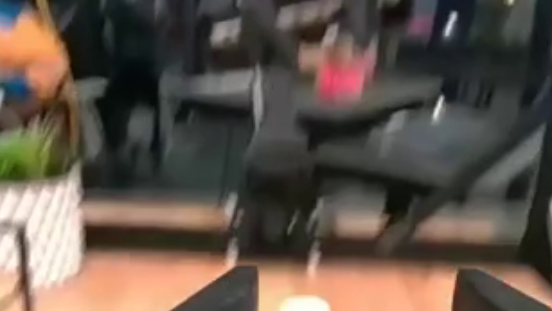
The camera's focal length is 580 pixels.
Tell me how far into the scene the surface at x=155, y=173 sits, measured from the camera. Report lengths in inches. Around 133.6 inches
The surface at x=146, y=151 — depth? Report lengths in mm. Around 3369 millimeters
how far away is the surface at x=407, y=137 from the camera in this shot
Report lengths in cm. Around 115.9 centimeters
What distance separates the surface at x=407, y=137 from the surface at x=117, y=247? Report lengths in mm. Around 620 millimeters
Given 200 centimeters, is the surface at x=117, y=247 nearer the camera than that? Yes
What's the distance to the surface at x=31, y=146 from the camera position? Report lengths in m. Around 0.664 meters
